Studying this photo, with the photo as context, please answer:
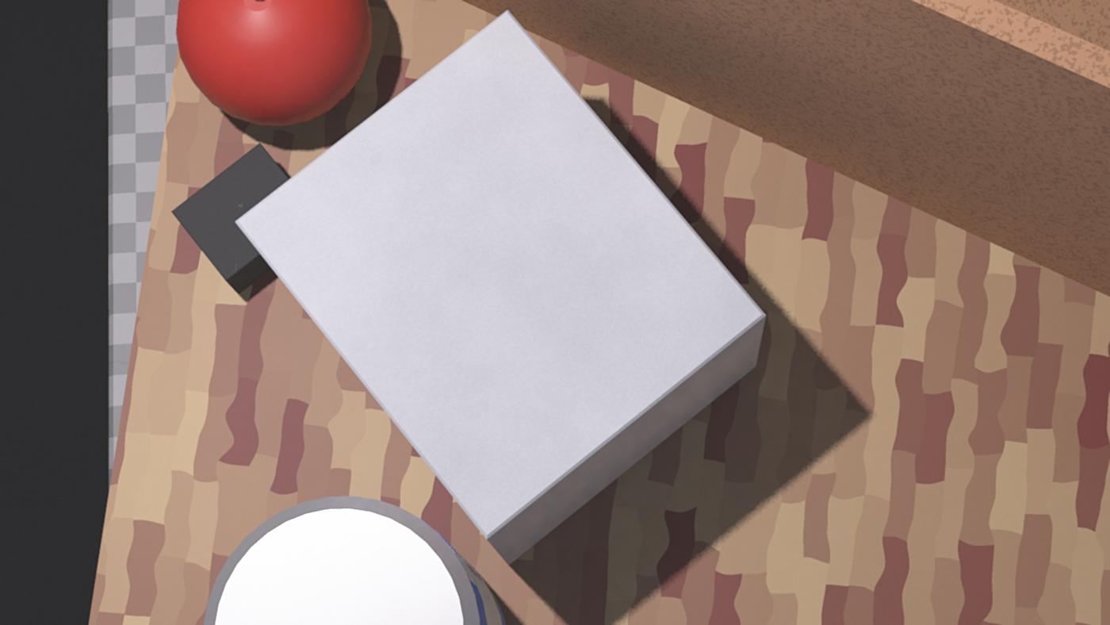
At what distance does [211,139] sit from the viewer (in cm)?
71.8

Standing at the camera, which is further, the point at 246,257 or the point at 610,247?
the point at 246,257

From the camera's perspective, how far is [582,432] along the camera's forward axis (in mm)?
609

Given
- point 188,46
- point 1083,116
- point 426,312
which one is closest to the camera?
point 1083,116

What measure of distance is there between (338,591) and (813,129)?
0.699ft

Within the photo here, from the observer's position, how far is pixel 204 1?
0.671 metres

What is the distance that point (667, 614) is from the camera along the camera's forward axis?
0.679 meters

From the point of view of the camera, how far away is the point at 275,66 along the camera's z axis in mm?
668

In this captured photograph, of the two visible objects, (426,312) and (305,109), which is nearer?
(426,312)

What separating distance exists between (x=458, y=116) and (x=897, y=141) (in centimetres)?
13.0

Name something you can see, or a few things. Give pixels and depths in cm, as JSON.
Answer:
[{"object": "box", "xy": [508, 285], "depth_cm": 61.8}]

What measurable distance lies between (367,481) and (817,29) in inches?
8.32

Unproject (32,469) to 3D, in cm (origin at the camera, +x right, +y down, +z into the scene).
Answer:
(-34.0, 10.2, 141.8)

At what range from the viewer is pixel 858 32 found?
57.6 cm

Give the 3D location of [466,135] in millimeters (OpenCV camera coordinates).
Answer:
(-25, -51, 628)

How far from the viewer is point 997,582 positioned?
0.675m

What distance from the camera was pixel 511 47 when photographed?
63.3 cm

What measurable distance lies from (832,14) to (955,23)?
44mm
